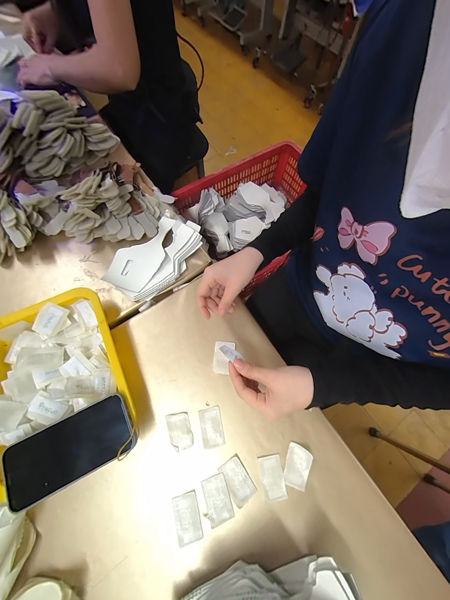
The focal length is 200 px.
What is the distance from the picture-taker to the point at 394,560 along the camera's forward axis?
0.269 meters

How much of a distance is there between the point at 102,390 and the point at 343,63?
97.58 inches

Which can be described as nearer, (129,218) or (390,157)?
(390,157)

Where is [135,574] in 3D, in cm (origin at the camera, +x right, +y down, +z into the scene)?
(-11.6, 35.8, 26.2)

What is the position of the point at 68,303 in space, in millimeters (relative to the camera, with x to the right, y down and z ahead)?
(-269, 6, 345)

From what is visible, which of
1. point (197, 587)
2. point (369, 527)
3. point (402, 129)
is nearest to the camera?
point (402, 129)

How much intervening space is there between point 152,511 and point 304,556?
0.214 meters

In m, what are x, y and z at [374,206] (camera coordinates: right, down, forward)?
(0.164, -0.102, 0.220)

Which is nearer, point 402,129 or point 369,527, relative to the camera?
point 402,129

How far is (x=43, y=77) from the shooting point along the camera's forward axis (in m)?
0.540

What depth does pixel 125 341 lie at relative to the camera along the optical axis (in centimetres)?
36.7

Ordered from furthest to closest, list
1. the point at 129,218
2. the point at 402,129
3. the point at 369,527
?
1. the point at 129,218
2. the point at 369,527
3. the point at 402,129

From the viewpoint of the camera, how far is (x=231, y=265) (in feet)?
1.036

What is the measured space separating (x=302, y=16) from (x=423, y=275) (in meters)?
2.594

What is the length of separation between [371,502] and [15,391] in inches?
21.25

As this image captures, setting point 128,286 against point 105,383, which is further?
point 128,286

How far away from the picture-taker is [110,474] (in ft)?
0.977

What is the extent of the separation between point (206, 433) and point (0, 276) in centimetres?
49.7

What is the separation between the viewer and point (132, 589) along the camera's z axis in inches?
10.12

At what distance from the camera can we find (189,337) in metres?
0.367

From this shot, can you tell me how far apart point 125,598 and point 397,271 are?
0.523 m

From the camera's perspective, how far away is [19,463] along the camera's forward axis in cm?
25.8

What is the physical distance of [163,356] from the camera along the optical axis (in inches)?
14.02
